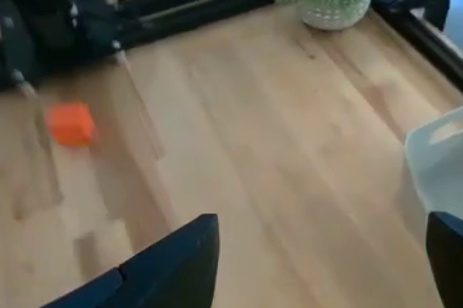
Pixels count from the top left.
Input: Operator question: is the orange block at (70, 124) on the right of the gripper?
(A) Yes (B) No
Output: B
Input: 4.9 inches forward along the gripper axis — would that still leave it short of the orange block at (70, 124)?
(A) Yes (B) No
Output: A
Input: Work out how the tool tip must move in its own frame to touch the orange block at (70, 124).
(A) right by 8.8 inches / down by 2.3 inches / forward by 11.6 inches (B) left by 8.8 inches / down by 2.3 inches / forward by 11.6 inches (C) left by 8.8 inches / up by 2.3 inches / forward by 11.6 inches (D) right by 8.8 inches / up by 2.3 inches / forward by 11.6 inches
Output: B
